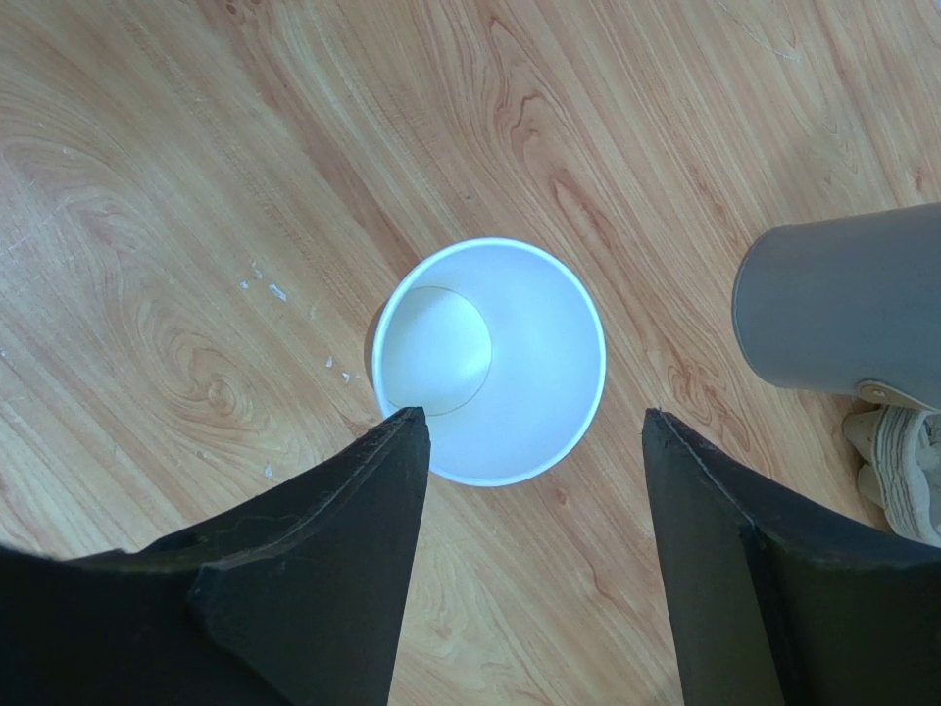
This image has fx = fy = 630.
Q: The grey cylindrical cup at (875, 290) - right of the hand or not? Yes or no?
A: yes
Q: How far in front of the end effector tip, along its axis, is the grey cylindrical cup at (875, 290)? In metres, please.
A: 0.133 m
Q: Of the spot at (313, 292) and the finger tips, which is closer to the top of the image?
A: the spot at (313, 292)
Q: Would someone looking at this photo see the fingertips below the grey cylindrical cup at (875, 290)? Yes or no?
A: yes
